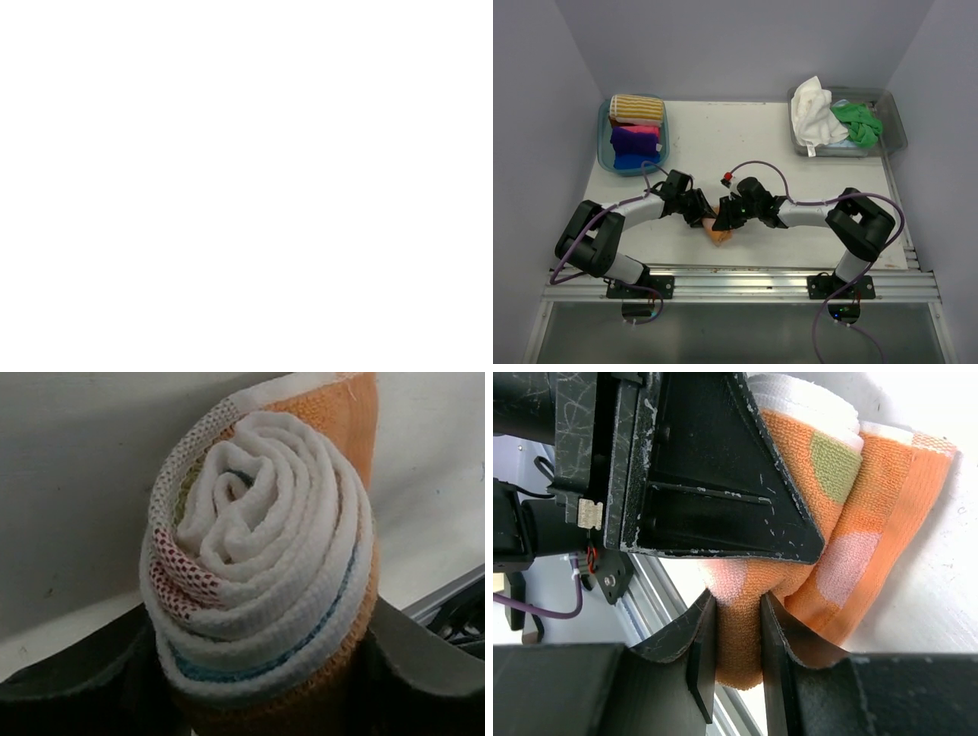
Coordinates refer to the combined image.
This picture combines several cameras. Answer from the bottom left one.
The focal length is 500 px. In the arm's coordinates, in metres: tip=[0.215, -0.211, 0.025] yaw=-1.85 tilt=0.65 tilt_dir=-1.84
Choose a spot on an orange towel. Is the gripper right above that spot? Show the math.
Orange towel: at (265, 542)
Spot straight below the gripper: (238, 526)
Gap right in the picture ≈ -0.017 m (measured in the arm's xy plane; from this camera angle, the point appears right of the landing spot)
Gap up in the picture ≈ 0.053 m (measured in the arm's xy plane; from this camera angle, the point appears below the landing spot)
Picture right, in the arm's axes = (cos(yaw), sin(yaw)) = (cos(-1.85), sin(-1.85)) = (-0.276, -0.961)
Picture up, in the arm's axes = (-sin(yaw), cos(yaw)) = (0.961, -0.276)
Move = gap right × picture right + gap up × picture up = -0.017 × (-0.276, -0.961) + 0.053 × (0.961, -0.276) = (0.056, 0.002) m
New position = tip + move = (0.215, -0.211) + (0.056, 0.002) = (0.271, -0.209) m
Length of the move = √(0.056² + 0.002²) = 0.056 m
Lined up (within 0.02 m)? 0.056 ≥ 0.02, so no
